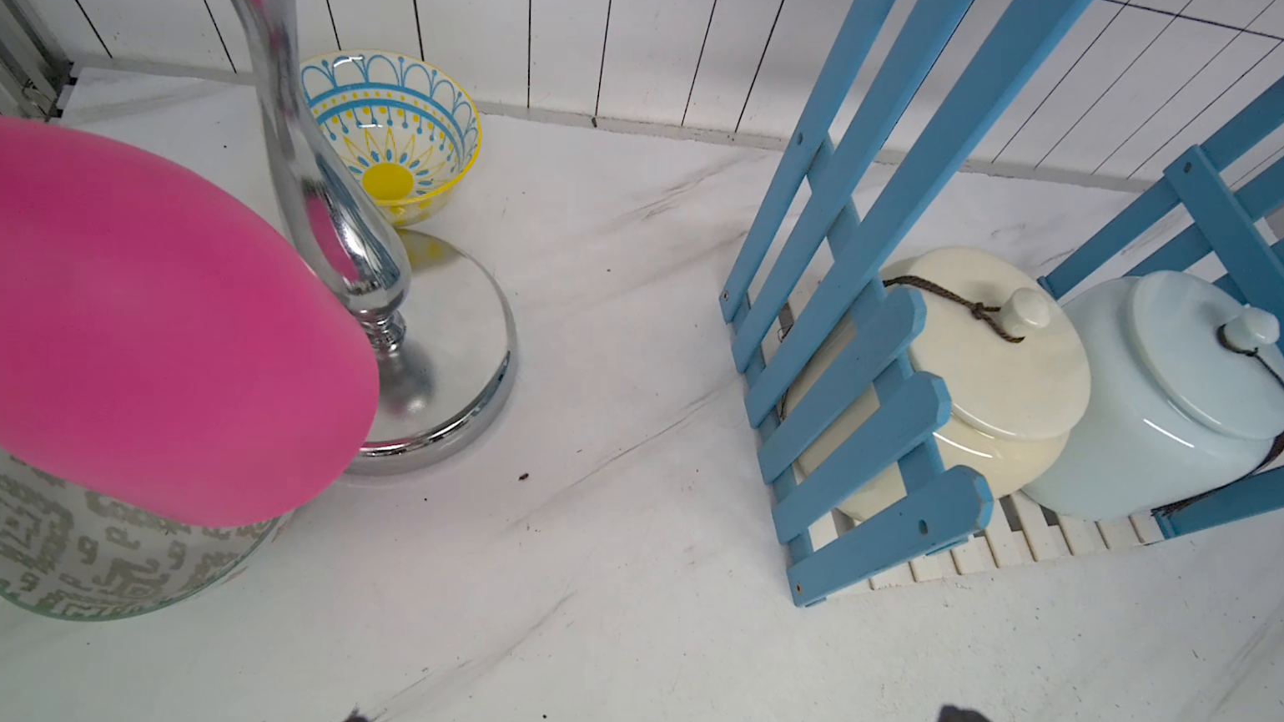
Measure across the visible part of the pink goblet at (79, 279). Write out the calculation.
Physical span ≈ 6.9 cm
Opposite edges: (14, 454), (130, 146)
Apparent span = √((130 − 14)² + (454 − 146)²) = 329 px
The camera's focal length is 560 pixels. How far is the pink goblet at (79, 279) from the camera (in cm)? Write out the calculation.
Distance = focal length × physical span / apparent span = 560 × 6.9 / 329 = 11.7 cm
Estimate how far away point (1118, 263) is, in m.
0.532
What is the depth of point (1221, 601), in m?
0.402
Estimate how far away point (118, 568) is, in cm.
24.3
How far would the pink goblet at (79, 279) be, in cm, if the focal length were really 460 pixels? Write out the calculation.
Distance = focal length × physical span / apparent span = 460 × 6.9 / 329 = 9.6 cm
